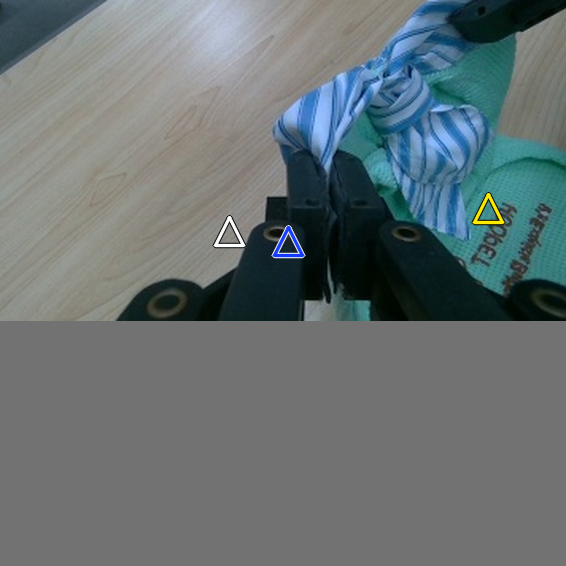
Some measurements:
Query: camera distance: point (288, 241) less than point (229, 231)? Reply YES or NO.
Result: YES
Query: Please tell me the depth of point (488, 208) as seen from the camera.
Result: 203 mm
